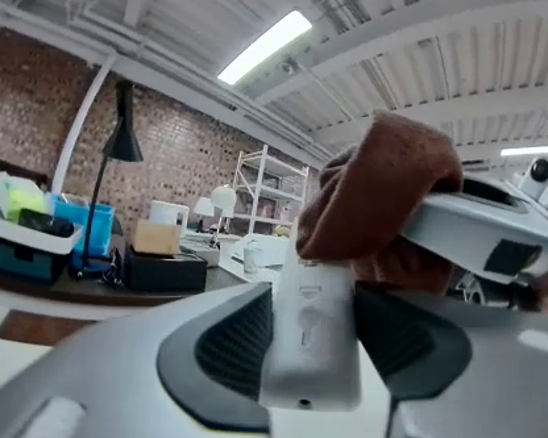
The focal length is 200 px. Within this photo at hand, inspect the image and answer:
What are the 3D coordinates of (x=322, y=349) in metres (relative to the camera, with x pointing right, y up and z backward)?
(0.019, -0.057, -0.079)

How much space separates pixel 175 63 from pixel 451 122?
4224 mm

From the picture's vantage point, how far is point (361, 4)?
3.482 feet

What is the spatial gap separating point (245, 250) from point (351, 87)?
8.933ft

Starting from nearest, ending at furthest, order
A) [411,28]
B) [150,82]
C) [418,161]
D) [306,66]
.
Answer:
[418,161], [411,28], [306,66], [150,82]

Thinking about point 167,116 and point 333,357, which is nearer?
point 333,357

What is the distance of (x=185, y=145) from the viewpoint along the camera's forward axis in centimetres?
247.5

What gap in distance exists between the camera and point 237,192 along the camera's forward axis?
9.760ft

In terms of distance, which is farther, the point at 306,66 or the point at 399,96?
the point at 399,96

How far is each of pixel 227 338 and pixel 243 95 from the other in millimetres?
2844

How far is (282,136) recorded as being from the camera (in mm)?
3464

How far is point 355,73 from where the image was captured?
1.973 metres

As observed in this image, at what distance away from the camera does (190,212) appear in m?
2.635

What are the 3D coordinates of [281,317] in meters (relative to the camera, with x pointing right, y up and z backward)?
(0.003, -0.050, -0.098)

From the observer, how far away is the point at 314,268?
4.29 inches

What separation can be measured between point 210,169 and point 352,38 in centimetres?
237.9

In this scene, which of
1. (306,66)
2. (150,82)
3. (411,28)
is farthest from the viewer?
(150,82)

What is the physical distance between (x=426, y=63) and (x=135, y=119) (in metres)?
3.568

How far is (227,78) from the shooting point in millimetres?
1746

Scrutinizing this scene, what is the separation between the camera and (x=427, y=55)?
1.352 meters

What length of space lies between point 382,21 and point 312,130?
101.33 inches

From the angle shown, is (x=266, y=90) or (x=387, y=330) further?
(x=266, y=90)

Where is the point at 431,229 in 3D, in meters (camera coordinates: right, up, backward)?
(0.067, -0.007, -0.071)
